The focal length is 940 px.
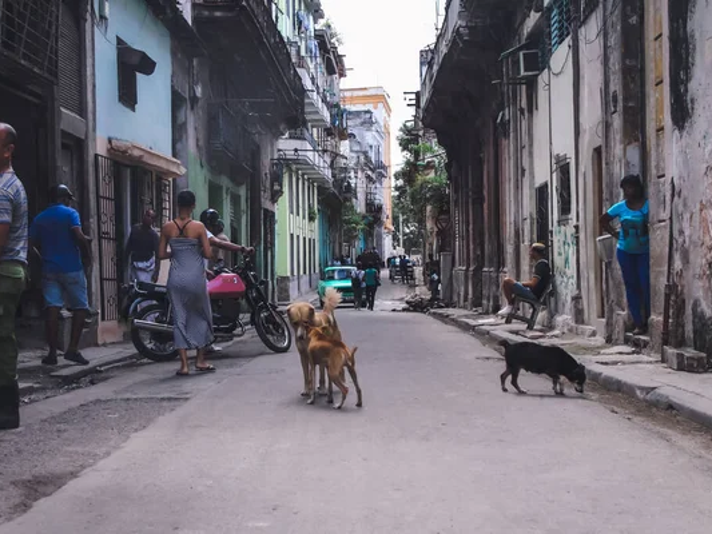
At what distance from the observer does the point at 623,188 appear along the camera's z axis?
10592 millimetres

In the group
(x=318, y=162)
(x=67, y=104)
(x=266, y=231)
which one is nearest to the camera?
(x=67, y=104)

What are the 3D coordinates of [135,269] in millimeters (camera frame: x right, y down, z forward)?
(-3073, 28, 13104)

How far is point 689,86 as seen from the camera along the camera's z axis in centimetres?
890

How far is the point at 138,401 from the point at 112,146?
727 cm

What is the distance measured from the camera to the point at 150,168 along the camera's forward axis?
629 inches

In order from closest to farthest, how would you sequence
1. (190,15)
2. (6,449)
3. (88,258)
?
(6,449)
(88,258)
(190,15)

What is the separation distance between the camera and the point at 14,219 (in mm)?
6033

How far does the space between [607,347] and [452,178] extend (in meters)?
21.7

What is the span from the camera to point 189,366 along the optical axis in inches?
395

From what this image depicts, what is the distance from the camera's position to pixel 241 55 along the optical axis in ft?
75.4

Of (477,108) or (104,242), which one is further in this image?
(477,108)

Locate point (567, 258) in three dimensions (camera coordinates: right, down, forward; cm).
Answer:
(333, -14, 1484)

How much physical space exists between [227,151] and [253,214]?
19.6 feet

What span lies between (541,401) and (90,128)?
26.4 ft

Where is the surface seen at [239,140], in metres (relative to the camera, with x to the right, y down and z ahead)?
(-3.12, -3.39, 25.22)

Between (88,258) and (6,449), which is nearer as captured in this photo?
(6,449)

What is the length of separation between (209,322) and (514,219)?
37.7ft

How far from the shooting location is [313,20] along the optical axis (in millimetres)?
49439

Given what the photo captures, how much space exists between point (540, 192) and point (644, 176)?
6634 millimetres

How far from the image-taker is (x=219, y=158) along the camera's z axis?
2266cm

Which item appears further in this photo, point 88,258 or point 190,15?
point 190,15

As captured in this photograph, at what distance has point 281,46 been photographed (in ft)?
83.9
